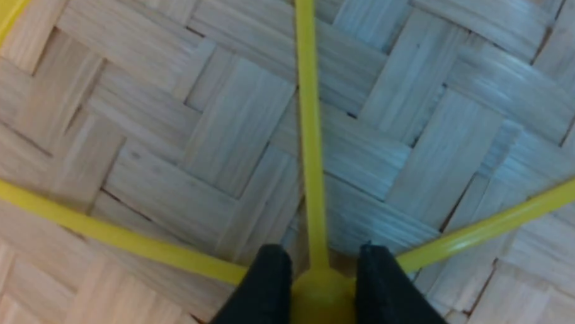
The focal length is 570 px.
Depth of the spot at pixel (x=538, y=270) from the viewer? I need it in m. 0.116 m
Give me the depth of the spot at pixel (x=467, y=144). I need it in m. 0.117 m
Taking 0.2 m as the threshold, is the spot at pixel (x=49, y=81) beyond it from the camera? no
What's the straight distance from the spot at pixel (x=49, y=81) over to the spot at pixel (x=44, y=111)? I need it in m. 0.007 m
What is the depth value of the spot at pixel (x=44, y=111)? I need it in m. 0.129 m
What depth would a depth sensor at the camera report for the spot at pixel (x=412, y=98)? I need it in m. 0.118 m
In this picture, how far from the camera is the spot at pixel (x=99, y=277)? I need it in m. 0.125 m
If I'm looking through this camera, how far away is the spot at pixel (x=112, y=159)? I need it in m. 0.126 m
